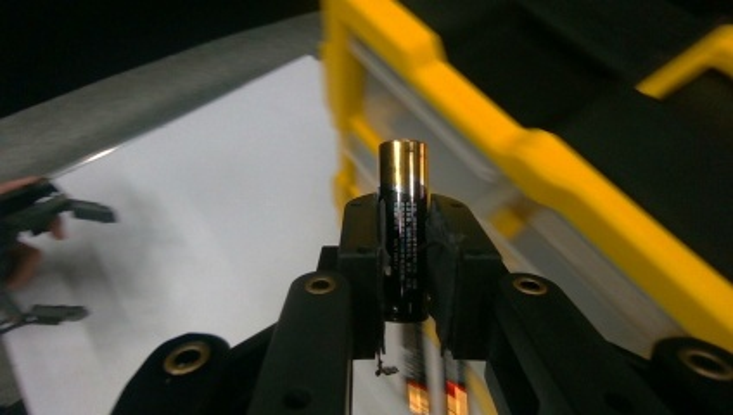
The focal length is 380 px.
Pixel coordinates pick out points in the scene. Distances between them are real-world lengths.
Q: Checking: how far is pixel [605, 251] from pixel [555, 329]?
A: It's about 9.6 cm.
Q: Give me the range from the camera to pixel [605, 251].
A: Its depth is about 13.5 cm.
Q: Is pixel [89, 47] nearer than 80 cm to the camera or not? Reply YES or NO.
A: NO
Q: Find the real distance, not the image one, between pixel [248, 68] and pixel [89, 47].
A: That's roughly 53.0 cm.
